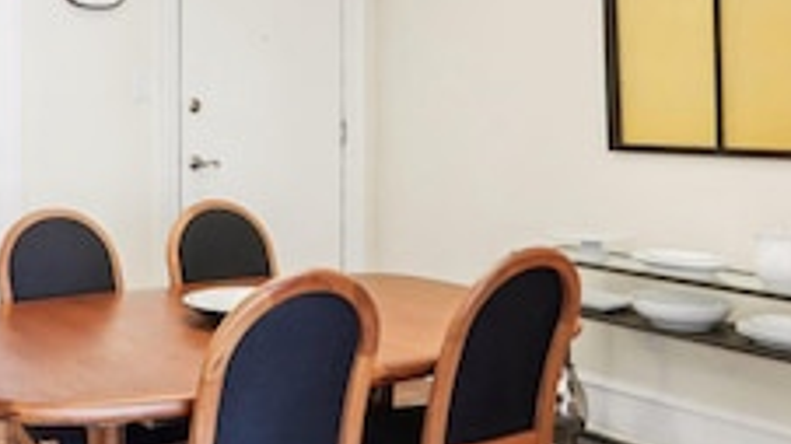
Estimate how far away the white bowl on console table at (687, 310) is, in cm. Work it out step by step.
Endpoints: (634, 311), (730, 311)
Real size ≈ 28.9 cm
Size in pixels = 730 − 634 = 96 px
Focal length ≈ 1090 px
Depth = focal length × real size ÷ size in pixels = 1090 × 28.9 ÷ 96 = 328.1 cm
